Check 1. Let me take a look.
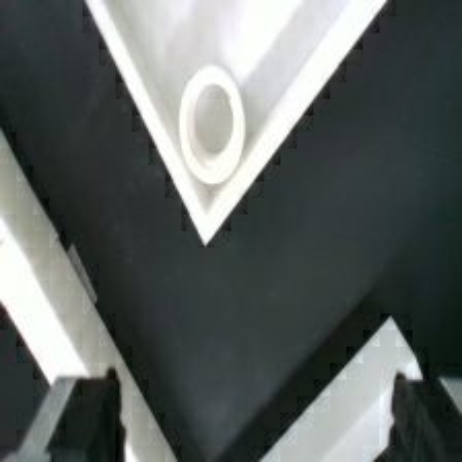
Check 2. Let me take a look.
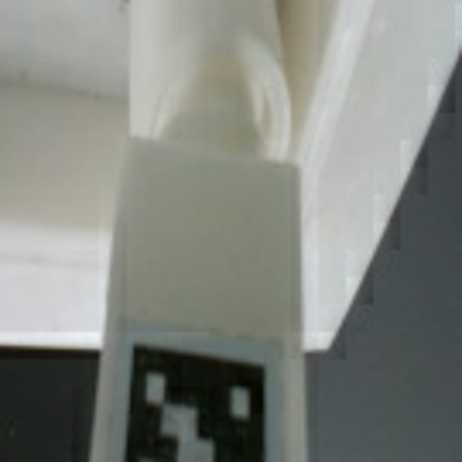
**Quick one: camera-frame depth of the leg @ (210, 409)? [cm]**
Roughly 8.1 centimetres from the viewpoint.

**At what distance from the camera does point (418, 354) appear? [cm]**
Somewhere near 22.2 centimetres.

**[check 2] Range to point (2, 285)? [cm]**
It's 12.6 centimetres away.

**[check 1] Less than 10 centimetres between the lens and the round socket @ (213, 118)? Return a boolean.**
False

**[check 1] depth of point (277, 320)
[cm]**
Depth: 21.3 centimetres.

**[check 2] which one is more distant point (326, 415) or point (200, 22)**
Point (326, 415) is further away.

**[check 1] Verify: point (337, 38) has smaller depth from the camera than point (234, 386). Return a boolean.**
True

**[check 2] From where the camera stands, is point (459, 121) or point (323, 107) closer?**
Looks like point (323, 107).

